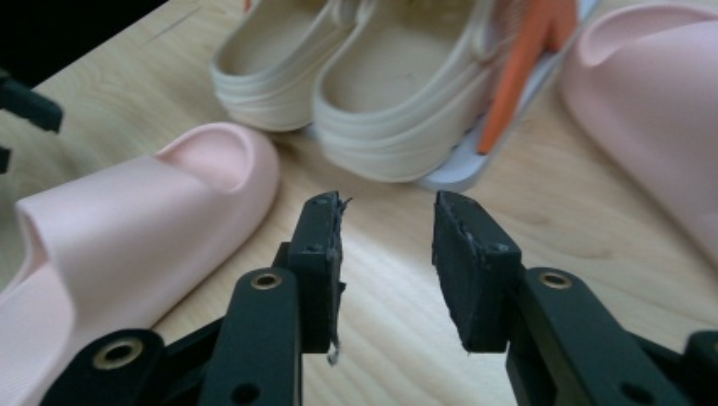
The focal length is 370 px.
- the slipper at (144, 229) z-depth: 20 cm.
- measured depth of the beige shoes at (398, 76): 24 cm.
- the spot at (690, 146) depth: 17 cm.
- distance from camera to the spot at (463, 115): 22 cm.
